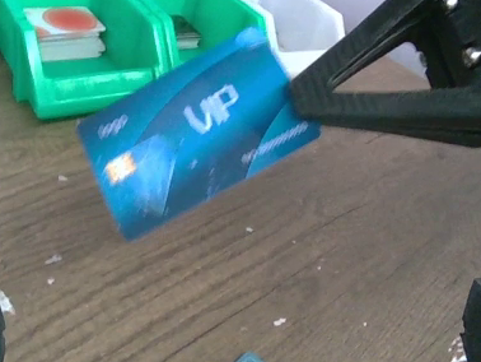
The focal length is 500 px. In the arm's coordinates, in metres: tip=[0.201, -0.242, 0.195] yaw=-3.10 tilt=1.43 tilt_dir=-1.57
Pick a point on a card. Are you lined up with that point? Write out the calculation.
Card: at (213, 123)
Spot straight below the gripper: below the image
Error right in the image ≈ -0.002 m
Error up in the image ≈ 0.099 m
Image right, in the arm's axes = (cos(yaw), sin(yaw)) = (cos(-3.10), sin(-3.10)) = (-0.999, -0.042)
Image up, in the arm's axes = (-sin(yaw), cos(yaw)) = (0.042, -0.999)
Move = error right × image right + error up × image up = -0.002 × (-0.999, -0.042) + 0.099 × (0.042, -0.999) = (0.006, -0.099) m
Target = tip + move = (0.201, -0.242) + (0.006, -0.099) = (0.207, -0.341) m
Distance to move = √(0.006² + (-0.099)²) = 0.099 m
Lined up (within 0.02 m)? 0.099 ≥ 0.02, so no
